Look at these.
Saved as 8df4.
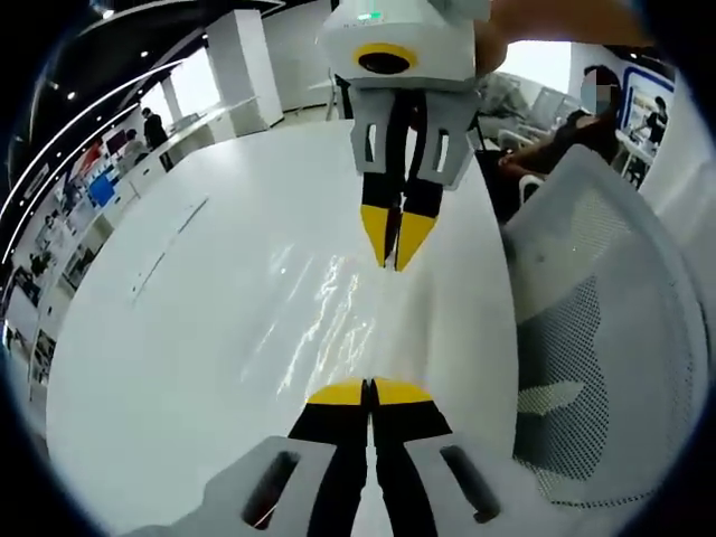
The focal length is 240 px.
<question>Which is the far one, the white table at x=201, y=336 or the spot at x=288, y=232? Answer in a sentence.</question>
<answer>That would be the spot at x=288, y=232.</answer>
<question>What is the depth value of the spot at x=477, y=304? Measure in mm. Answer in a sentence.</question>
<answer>The camera is 224 millimetres from the spot at x=477, y=304.</answer>
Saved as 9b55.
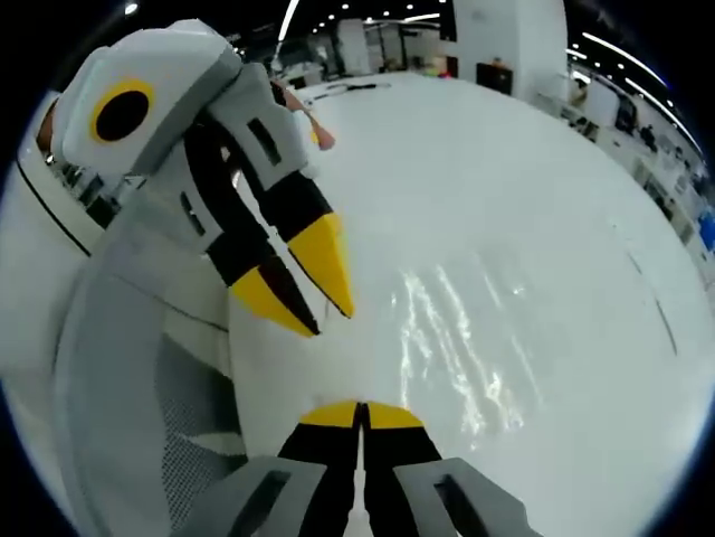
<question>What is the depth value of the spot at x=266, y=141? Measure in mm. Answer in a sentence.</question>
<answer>That's 81 millimetres.</answer>
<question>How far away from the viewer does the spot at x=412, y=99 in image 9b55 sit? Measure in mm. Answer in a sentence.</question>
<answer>It's about 589 millimetres away.</answer>
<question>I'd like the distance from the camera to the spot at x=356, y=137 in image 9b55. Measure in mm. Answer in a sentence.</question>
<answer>The camera is 421 millimetres from the spot at x=356, y=137 in image 9b55.</answer>
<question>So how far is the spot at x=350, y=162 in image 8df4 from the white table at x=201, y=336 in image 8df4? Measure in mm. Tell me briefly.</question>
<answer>Looks like 403 millimetres.</answer>
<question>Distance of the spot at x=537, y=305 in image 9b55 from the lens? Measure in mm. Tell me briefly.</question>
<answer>Maybe 183 millimetres.</answer>
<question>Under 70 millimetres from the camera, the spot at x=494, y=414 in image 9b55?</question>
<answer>No.</answer>
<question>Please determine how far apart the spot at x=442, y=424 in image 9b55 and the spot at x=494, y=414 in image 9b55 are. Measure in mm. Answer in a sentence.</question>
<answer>The distance is about 43 millimetres.</answer>
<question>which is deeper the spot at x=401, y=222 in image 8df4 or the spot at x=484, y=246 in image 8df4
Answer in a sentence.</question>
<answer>The more distant is the spot at x=484, y=246 in image 8df4.</answer>
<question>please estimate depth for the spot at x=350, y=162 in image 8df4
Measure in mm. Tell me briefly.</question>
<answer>445 millimetres.</answer>
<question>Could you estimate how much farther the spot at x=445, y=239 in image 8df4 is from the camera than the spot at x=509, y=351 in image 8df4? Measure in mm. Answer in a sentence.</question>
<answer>Depth difference is 98 millimetres.</answer>
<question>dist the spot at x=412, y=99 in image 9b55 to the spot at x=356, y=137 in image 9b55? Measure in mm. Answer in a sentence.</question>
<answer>I'd say 397 millimetres.</answer>
